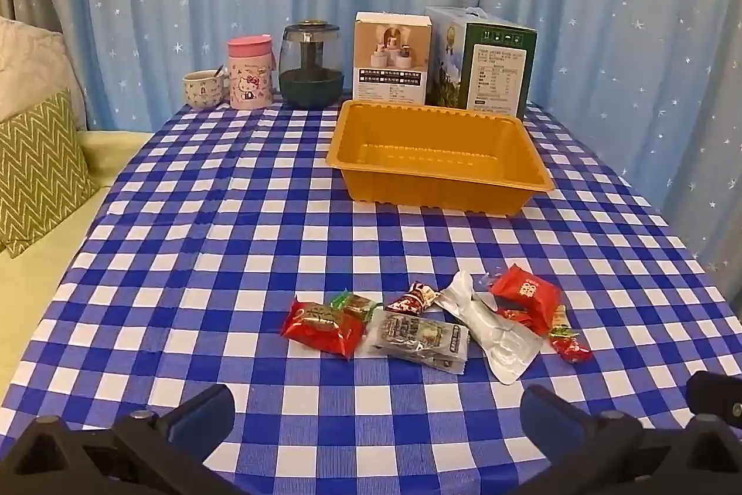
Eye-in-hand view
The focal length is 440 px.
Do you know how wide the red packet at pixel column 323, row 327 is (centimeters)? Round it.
4 centimeters
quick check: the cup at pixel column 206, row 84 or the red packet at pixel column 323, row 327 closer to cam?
the red packet
